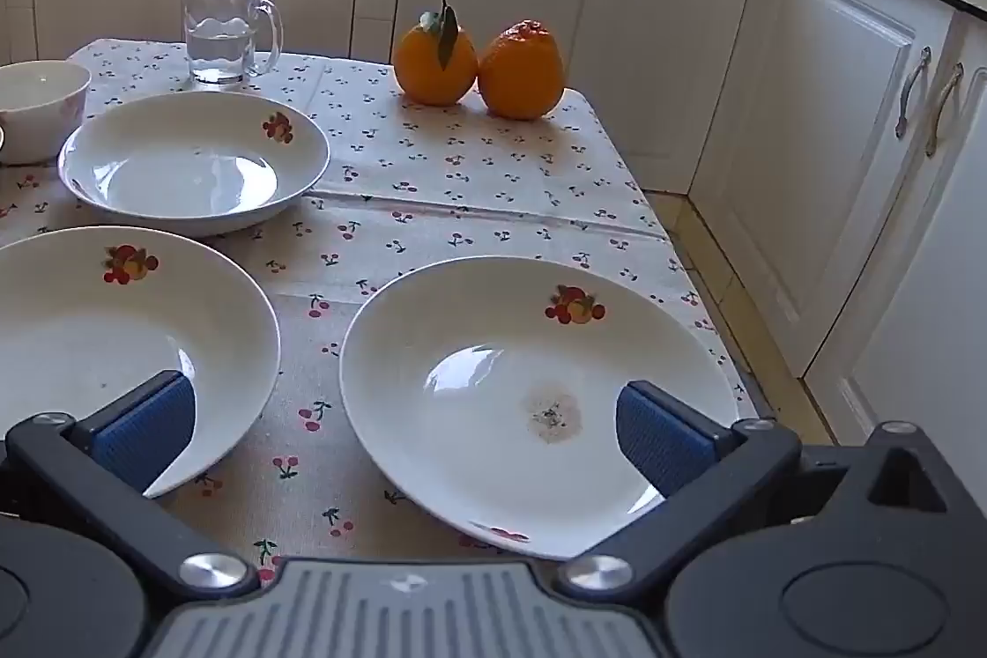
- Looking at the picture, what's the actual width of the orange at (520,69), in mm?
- approximately 79mm
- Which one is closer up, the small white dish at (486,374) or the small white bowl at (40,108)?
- the small white dish
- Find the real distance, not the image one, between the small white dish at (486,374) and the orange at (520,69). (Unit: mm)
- approximately 345mm
